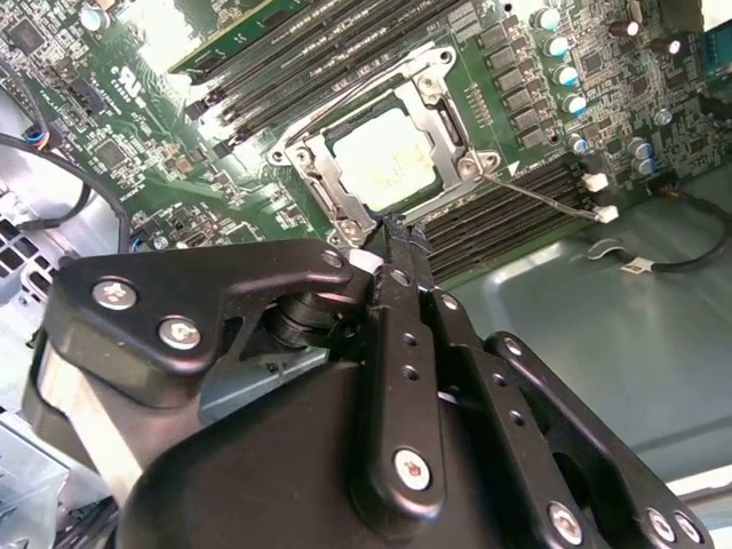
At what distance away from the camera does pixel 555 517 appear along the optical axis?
6.4 cm

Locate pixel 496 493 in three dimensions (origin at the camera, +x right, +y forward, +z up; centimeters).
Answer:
(2.1, 7.2, -3.5)

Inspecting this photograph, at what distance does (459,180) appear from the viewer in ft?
0.76

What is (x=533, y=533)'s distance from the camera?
62 mm

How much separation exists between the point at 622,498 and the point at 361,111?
0.603 ft

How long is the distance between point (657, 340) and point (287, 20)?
0.21 metres

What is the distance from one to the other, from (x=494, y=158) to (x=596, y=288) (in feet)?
0.27

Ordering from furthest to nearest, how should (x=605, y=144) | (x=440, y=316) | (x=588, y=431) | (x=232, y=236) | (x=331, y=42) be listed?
(x=232, y=236)
(x=605, y=144)
(x=331, y=42)
(x=440, y=316)
(x=588, y=431)

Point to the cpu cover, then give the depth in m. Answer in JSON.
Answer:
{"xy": [443, 105], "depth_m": 0.217}

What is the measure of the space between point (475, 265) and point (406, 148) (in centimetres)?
8.3

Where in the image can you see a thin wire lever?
(538, 193)

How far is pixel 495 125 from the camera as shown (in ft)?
0.73

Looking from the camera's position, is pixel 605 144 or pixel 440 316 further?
pixel 605 144

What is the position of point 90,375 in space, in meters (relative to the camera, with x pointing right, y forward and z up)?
(-0.041, 0.067, -0.015)

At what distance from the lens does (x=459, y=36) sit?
201 millimetres

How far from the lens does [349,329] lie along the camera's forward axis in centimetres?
11.3

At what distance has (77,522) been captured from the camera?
254mm

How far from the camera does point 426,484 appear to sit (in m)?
0.06

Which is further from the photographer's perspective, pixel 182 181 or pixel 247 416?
pixel 182 181
